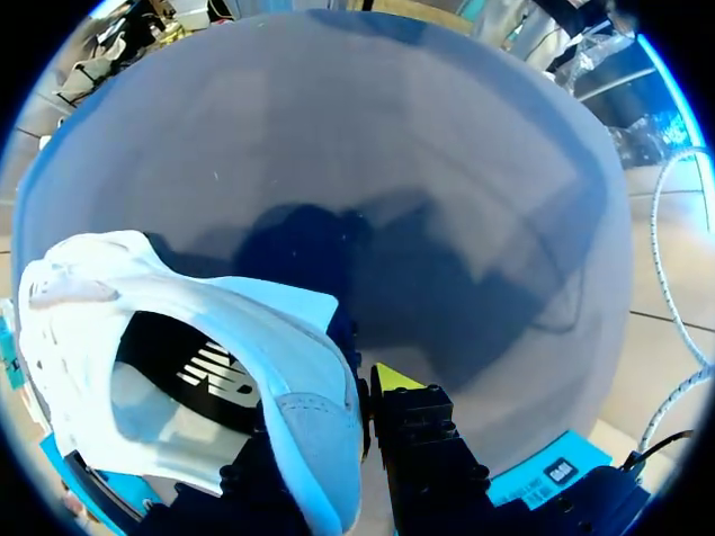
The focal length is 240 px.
How far is the surface at [310, 194] to the surface at [333, 146]? Use a full sentence. Answer: The direct distance between the surface at [310, 194] and the surface at [333, 146] works out to 4.2cm.
distance from camera to the surface at [170, 310]? Use a full sentence. Answer: The surface at [170, 310] appears at a camera distance of 7.5cm.
Give me the depth of the surface at [310, 194]. Use a full sentence. Answer: The camera depth at the surface at [310, 194] is 16.2cm.
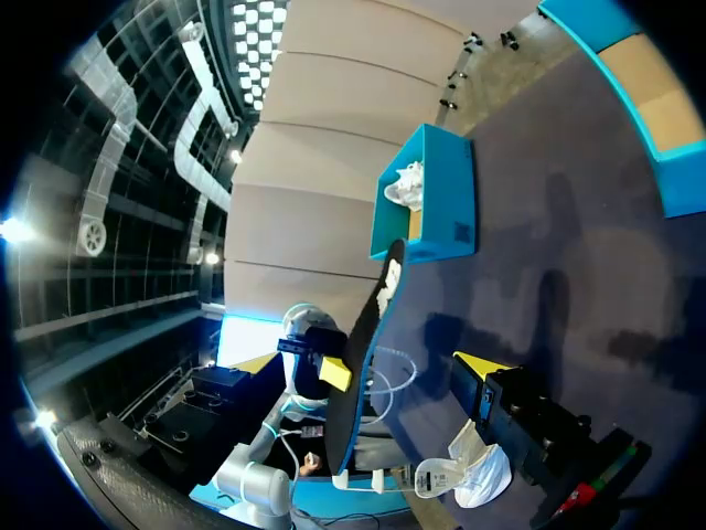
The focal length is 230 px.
How far is the surface at [313, 93] to the surface at [215, 253]? Use a full sentence. Answer: The direct distance between the surface at [313, 93] and the surface at [215, 253] works out to 519.9cm.
distance from camera to the surface at [252, 320]? Use a full sentence. Answer: The surface at [252, 320] appears at a camera distance of 178.0cm.
Give me the depth of the surface at [378, 190]. Use a full sentence. Answer: The camera depth at the surface at [378, 190] is 80.2cm.
